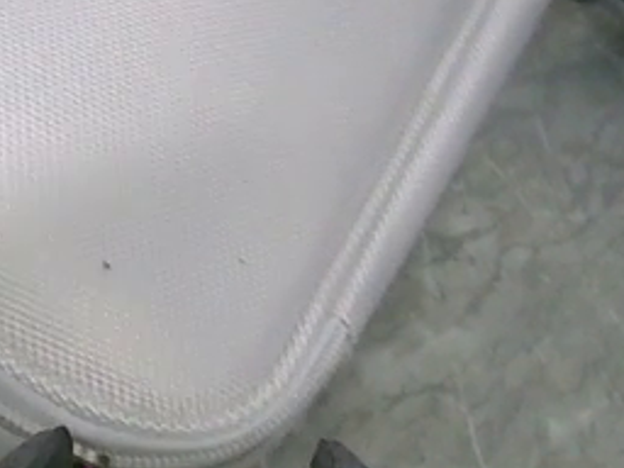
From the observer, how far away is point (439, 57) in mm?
243

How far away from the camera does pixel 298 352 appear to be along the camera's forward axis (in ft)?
0.579

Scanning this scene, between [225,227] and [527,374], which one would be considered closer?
[225,227]

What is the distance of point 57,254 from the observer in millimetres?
159

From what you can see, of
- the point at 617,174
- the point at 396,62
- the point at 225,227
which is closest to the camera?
the point at 225,227

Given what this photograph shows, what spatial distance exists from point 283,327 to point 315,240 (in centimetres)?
2.2

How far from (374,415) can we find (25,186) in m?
0.156

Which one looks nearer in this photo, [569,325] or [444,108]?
[444,108]

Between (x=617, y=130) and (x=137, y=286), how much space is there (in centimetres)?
29.6

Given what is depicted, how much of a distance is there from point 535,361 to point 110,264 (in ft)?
0.666

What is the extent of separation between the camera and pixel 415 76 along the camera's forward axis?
0.765 ft

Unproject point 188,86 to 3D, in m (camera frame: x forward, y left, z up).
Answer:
(0.188, 0.024, 0.028)

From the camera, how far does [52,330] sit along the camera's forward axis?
6.05 inches

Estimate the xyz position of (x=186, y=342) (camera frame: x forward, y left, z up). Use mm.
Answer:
(165, 22, -19)

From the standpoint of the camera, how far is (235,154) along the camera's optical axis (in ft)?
0.615

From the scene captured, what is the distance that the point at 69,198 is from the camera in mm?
165

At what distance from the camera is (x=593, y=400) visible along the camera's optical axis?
0.334 metres

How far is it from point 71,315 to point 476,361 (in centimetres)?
18.8

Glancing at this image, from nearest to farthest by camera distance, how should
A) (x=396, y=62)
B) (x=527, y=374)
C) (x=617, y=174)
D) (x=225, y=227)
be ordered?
(x=225, y=227) → (x=396, y=62) → (x=527, y=374) → (x=617, y=174)

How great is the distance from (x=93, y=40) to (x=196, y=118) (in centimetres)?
2.4

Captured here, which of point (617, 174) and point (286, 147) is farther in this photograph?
point (617, 174)

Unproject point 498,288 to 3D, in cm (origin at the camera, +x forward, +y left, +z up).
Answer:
(33.7, -6.4, -2.0)

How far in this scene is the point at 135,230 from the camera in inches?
6.64
